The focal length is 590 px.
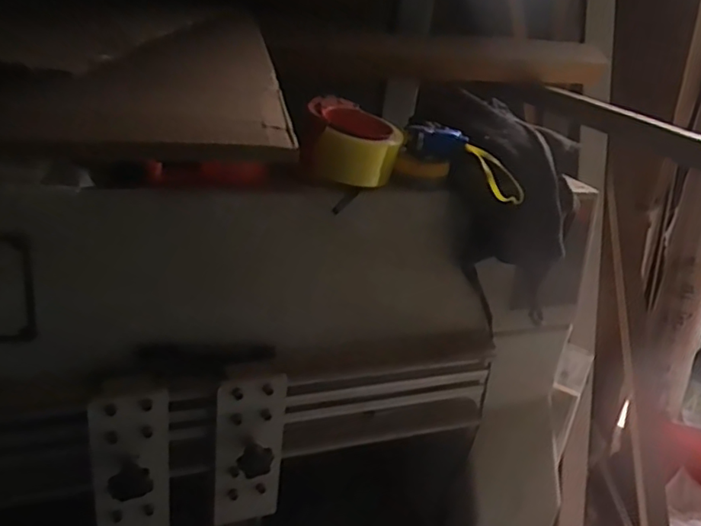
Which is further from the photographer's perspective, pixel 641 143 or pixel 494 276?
pixel 641 143

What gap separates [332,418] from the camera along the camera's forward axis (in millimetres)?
699

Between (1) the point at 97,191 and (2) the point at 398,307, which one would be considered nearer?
(1) the point at 97,191

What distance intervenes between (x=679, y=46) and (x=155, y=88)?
1.193 metres

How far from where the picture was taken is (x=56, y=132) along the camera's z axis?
412 mm

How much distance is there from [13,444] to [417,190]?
1.616 feet

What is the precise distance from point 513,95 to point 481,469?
84.3 centimetres

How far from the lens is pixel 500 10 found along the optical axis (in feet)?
3.961

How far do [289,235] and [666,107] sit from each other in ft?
3.441

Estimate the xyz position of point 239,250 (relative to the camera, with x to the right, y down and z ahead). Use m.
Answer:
(-0.111, -0.013, 0.589)

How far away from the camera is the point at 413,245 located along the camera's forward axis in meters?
0.683

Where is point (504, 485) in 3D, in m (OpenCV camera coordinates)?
(0.223, 0.322, 0.853)

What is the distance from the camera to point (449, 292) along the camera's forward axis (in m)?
0.704

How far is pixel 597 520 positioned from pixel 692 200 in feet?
2.461

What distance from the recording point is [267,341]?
0.637 meters

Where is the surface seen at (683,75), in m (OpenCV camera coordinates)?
(0.713, -0.402, 1.242)

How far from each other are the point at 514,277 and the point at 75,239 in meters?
0.505

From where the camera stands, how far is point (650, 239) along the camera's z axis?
142.8cm

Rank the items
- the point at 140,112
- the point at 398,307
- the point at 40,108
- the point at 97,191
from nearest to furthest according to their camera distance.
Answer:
the point at 40,108 < the point at 140,112 < the point at 97,191 < the point at 398,307

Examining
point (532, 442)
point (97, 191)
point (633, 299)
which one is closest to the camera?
point (97, 191)

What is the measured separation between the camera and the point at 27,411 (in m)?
0.584

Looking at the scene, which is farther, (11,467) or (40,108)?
(11,467)

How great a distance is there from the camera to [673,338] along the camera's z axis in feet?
4.551
